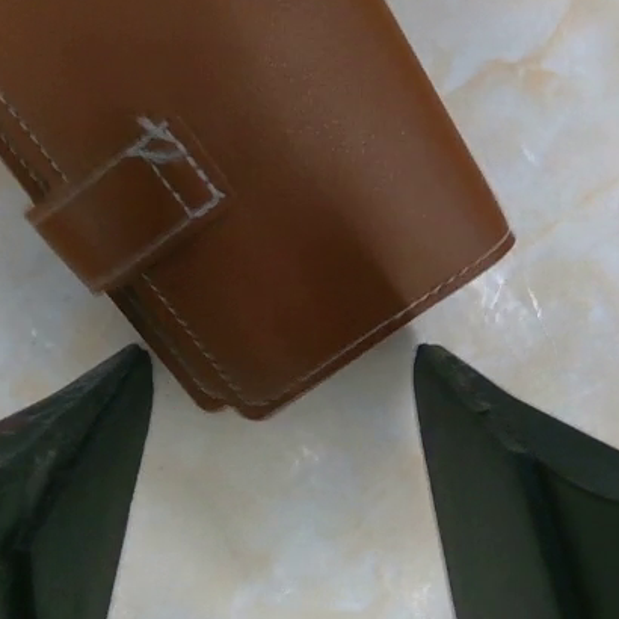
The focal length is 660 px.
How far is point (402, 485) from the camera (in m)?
0.165
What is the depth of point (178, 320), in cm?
12.5
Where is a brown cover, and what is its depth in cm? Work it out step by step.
Location: (162, 43)
Edge pixels: (39, 230), (382, 0)
Size in the image = sqrt((382 - 39)**2 + (230 - 0)**2) = 413 px
True size ~ 7.6 cm
Depth = focal length * true size / size in the image = 660 * 7.6 / 413 = 12.1 cm
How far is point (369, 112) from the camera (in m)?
0.121
